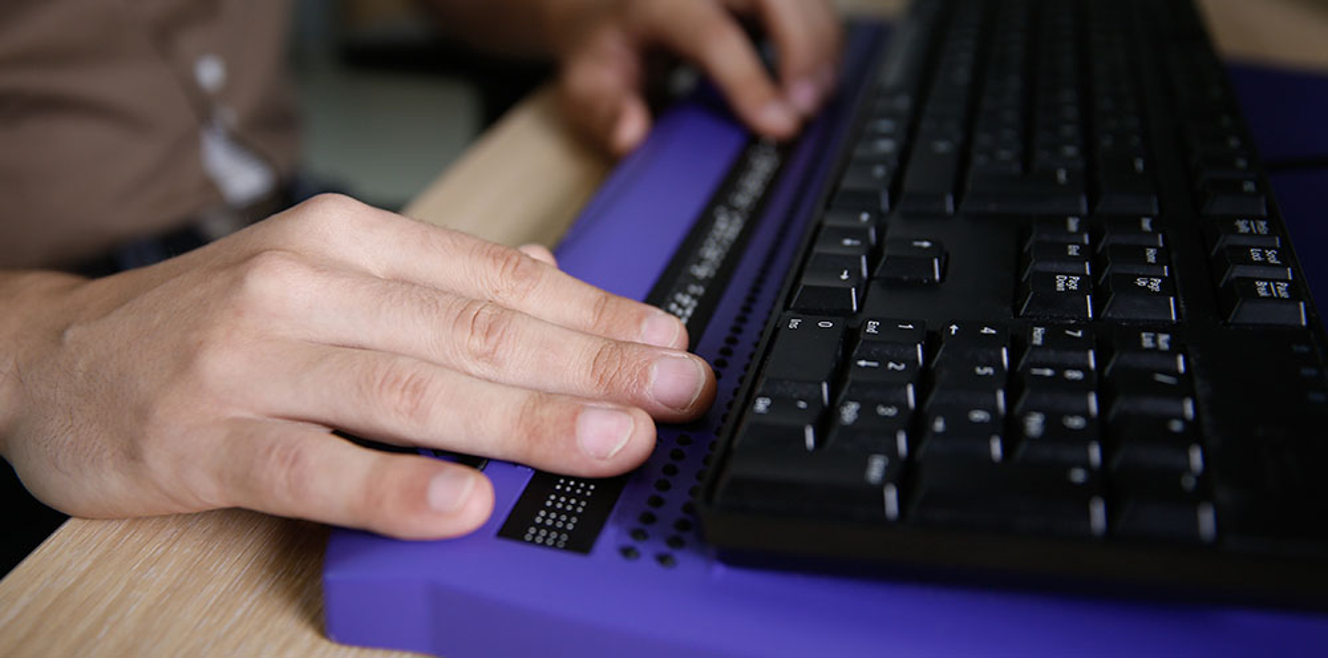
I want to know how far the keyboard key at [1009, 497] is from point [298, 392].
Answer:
About 14.2cm.
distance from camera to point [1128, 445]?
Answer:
About 22.8cm.
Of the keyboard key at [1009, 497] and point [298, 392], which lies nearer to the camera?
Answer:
The keyboard key at [1009, 497].
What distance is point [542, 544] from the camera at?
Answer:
About 24.0cm.
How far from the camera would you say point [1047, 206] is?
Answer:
About 30.9cm.
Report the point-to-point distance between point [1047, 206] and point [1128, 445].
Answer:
About 9.6cm.
